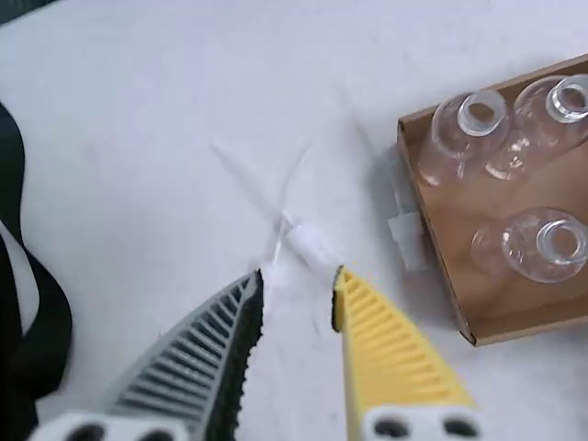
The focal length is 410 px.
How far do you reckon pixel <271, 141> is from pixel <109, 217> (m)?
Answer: 0.153 m
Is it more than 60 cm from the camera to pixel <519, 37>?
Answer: nope
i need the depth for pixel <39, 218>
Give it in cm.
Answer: 36.9 cm
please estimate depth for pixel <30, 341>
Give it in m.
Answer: 0.340 m
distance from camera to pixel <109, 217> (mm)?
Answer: 356 mm
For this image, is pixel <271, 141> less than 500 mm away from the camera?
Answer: yep
